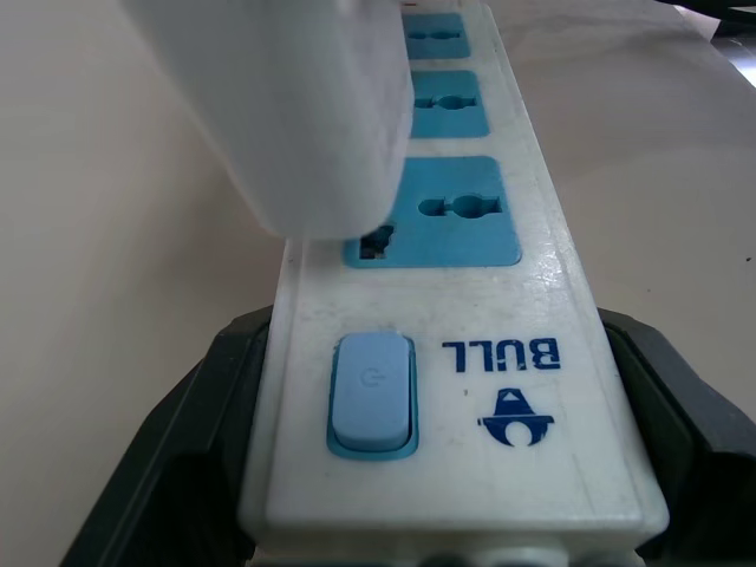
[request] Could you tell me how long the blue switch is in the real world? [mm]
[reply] 18
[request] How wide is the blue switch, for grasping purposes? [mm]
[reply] 12
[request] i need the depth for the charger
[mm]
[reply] 56
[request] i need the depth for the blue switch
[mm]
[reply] 65
